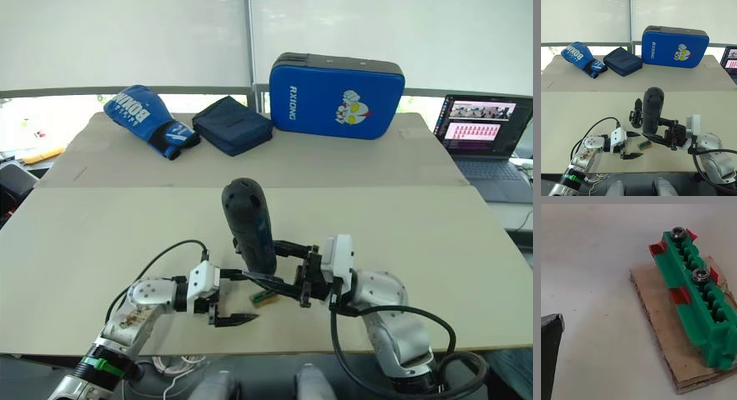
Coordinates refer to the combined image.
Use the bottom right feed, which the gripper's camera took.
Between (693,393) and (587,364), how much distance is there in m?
0.029

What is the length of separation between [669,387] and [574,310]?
0.039 meters

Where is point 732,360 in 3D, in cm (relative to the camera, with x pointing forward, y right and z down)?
(9.8, 2.5, 1.6)

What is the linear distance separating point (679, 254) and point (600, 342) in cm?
3.5

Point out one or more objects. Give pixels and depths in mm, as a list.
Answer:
- green-and-tan block [700,309]: 96 mm

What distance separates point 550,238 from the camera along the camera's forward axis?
0.470ft

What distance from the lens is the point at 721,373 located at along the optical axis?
0.098 metres

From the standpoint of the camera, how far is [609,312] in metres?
0.115

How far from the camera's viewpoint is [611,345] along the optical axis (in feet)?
0.350

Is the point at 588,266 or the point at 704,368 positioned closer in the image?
the point at 704,368

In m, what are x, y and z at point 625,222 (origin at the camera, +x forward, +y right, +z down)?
(0.150, -0.005, -0.032)

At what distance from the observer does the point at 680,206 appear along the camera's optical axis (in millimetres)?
157

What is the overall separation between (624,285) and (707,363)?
0.040 m

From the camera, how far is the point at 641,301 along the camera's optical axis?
118 millimetres

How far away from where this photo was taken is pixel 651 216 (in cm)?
15.2

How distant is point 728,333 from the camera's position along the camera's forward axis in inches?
3.58
